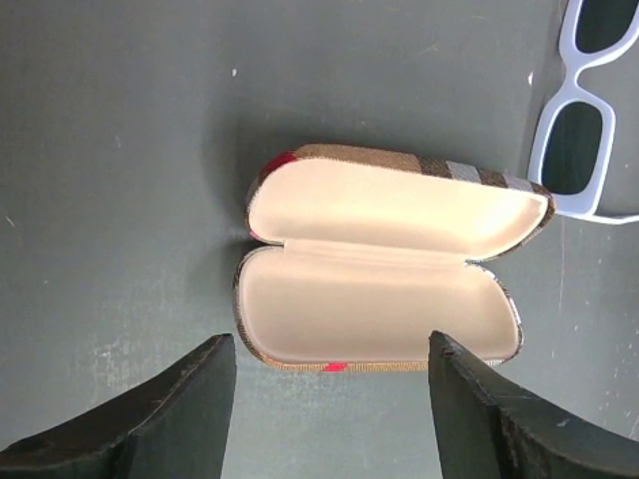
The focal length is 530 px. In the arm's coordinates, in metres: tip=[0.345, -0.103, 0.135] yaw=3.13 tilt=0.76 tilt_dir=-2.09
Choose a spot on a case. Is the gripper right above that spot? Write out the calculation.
Case: at (378, 237)
Where the gripper would land: (238, 278)
Gap right in the image ≈ 0.078 m
Gap up in the image ≈ 0.012 m
Image right, in the arm's axes = (cos(yaw), sin(yaw)) = (cos(3.13), sin(3.13)) = (-1.000, 0.012)
Image up, in the arm's axes = (-sin(yaw), cos(yaw)) = (-0.012, -1.000)
Move = gap right · image right + gap up · image up = 0.078 · (-1.000, 0.012) + 0.012 · (-0.012, -1.000) = (-0.078, -0.011) m
New position = tip + move = (0.345, -0.103) + (-0.078, -0.011) = (0.267, -0.114) m
Length of the move = √((-0.078)² + (-0.011)²) = 0.079 m
Lined up (within 0.02 m)? 0.079 ≥ 0.02, so no
